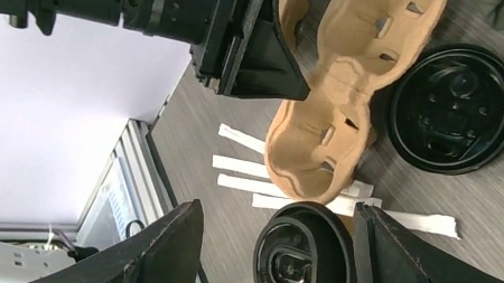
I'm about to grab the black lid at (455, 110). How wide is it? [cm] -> 8.8 centimetres wide.
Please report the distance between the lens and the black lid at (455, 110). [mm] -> The black lid at (455, 110) sits about 308 millimetres away.
